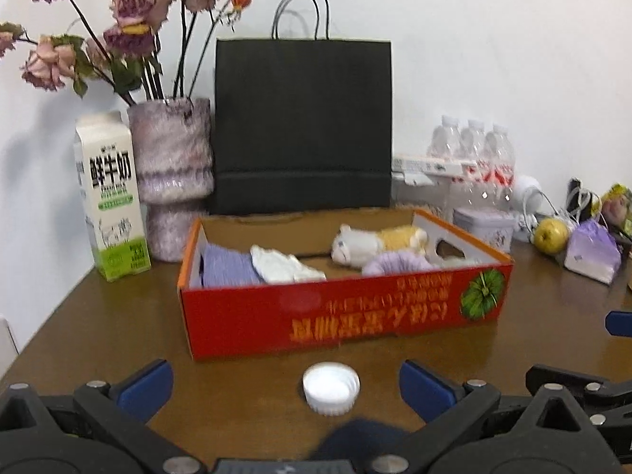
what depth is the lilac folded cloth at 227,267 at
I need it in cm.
36.3
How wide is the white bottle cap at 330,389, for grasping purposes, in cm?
4.1
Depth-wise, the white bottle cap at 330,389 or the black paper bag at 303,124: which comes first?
white bottle cap
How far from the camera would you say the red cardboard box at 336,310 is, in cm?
29.4
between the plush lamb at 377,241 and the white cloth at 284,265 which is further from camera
plush lamb
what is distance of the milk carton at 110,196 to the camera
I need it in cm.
42.6
